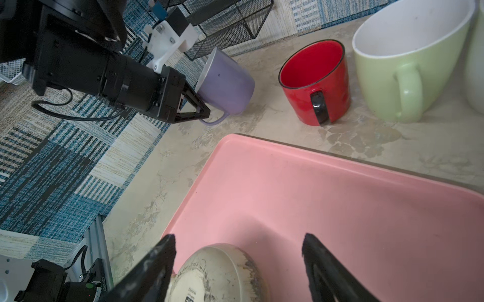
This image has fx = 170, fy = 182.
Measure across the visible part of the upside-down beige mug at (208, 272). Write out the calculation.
Actual span ~ 8.4 cm
Edges: (178, 272), (259, 272)
Apparent span = 259 - 178 = 81 px
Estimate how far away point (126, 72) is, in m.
0.203
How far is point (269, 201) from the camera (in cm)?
25.8
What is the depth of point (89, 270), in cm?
43.4
